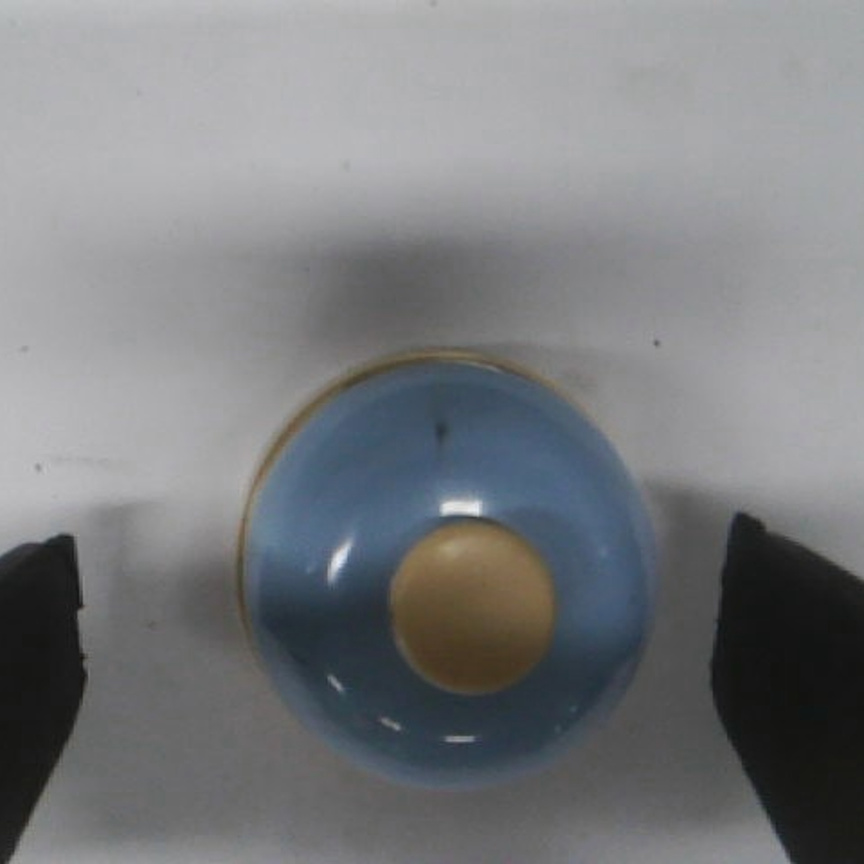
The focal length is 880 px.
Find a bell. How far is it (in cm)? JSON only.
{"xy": [450, 567], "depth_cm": 10.6}
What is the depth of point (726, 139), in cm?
15.2
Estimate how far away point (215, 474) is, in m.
0.145
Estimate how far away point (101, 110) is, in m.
0.144
